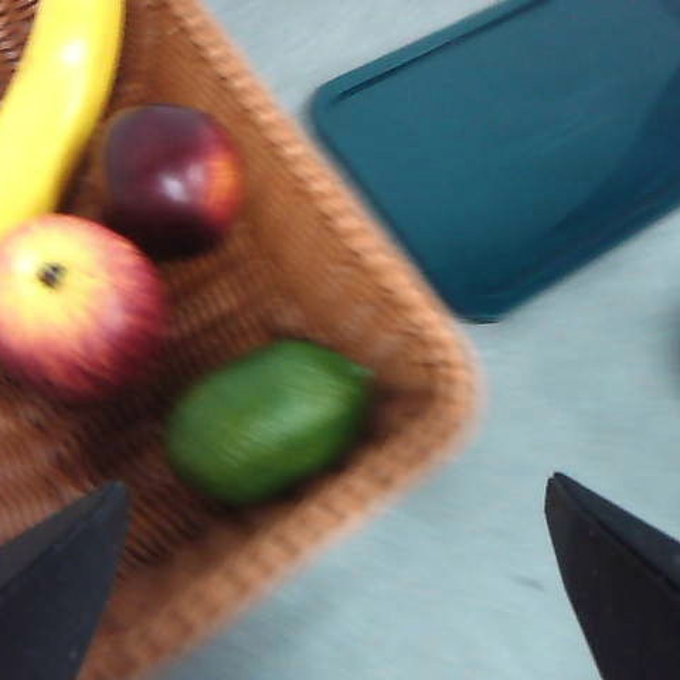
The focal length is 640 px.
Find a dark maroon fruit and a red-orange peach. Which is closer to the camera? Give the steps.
Dark maroon fruit: pixel (170, 173), depth ≈ 28.0 cm
Red-orange peach: pixel (67, 301), depth ≈ 24.5 cm
Depths: 24.5 < 28.0
Closer to the camera: red-orange peach
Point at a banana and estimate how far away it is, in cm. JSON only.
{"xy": [19, 149], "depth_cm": 29.6}
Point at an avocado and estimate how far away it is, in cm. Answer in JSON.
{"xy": [265, 420], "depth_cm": 24.4}
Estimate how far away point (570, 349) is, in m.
0.32
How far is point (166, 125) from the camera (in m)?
0.28
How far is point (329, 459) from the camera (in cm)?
25.6
